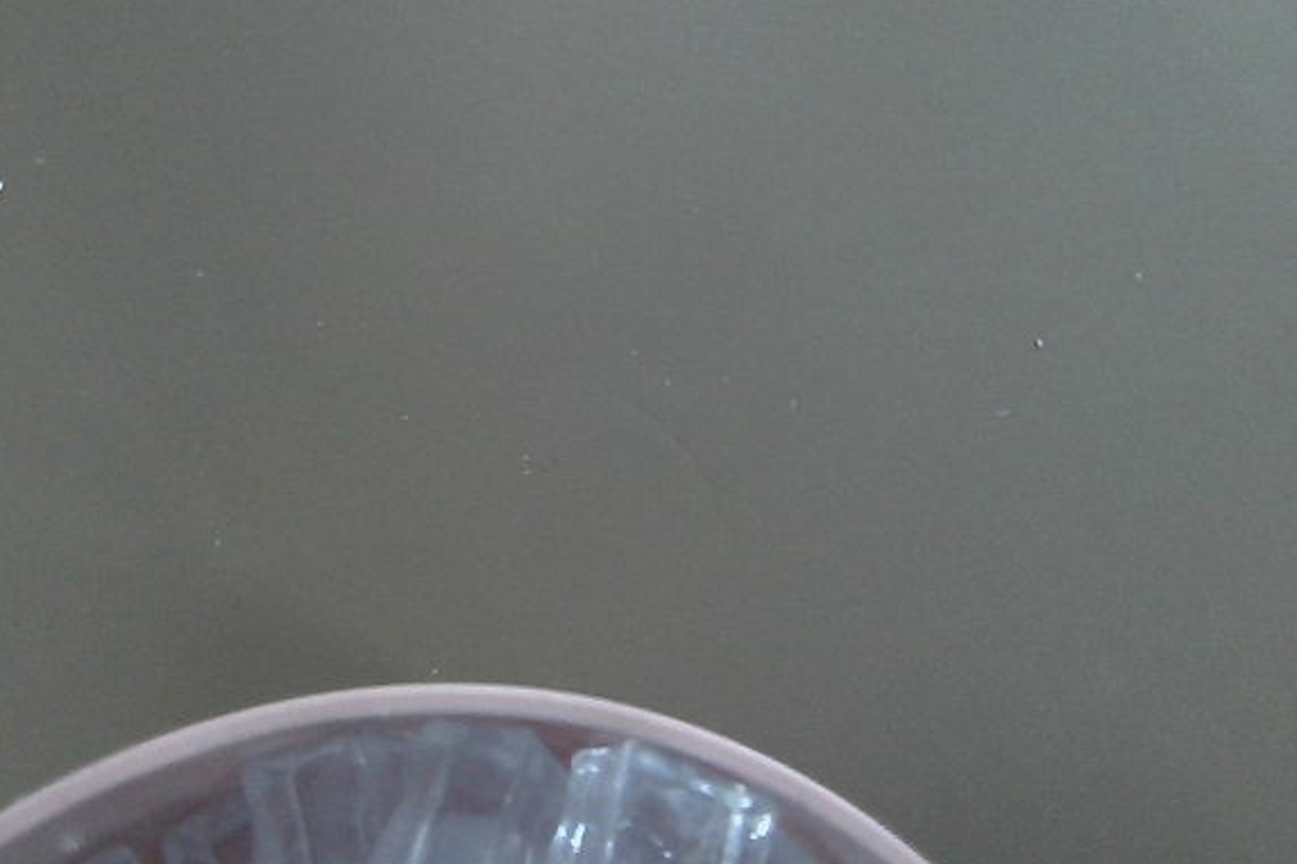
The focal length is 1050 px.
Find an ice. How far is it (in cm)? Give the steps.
Pixel: (665, 844)
Edges: (554, 842), (770, 845)
Size in pixels = sqrt((770 - 554)**2 + (845 - 842)**2) = 216 px
Real size ~ 3.1 cm
Distance from the camera = focal length * real size / size in pixels = 1050 * 3.1 / 216 = 15.1 cm
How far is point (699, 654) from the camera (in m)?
0.232
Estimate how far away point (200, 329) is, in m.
0.233
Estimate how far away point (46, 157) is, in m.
0.236
